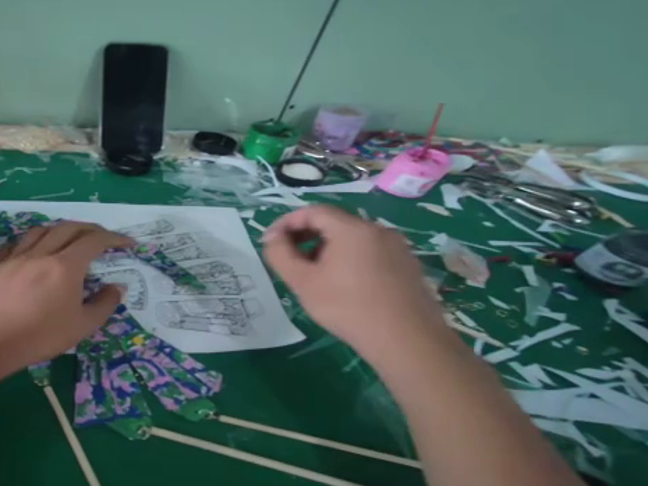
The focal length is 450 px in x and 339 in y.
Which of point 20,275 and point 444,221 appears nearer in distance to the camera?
point 20,275

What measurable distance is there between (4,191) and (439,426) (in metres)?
0.41

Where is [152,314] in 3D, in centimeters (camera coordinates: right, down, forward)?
(-11.5, 6.9, 31.2)

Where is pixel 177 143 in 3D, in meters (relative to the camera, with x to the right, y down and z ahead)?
(-0.166, -0.163, 0.543)

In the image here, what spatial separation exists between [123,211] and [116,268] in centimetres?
9.7

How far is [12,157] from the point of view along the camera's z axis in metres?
0.41

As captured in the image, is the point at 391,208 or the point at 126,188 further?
the point at 391,208

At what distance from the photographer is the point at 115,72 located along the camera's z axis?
466 mm

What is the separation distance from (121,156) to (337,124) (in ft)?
0.93

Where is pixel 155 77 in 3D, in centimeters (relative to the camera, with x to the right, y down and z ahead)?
(-17.5, -24.9, 49.2)

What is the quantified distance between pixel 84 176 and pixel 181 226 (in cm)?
13.7

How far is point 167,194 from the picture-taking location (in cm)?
45.1

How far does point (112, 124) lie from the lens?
0.47 m

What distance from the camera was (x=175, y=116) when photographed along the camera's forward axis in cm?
57.5

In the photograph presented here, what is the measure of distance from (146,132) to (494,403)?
0.44m

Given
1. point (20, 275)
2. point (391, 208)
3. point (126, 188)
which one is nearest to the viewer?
point (20, 275)

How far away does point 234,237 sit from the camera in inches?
16.73

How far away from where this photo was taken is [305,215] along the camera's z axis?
0.30 metres

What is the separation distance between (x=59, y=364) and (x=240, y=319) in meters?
0.14

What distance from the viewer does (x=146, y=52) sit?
481mm

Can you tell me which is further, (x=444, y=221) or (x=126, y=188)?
(x=444, y=221)

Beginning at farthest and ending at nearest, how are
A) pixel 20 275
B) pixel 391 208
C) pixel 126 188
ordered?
pixel 391 208, pixel 126 188, pixel 20 275

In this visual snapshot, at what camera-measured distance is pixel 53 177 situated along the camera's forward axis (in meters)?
0.41
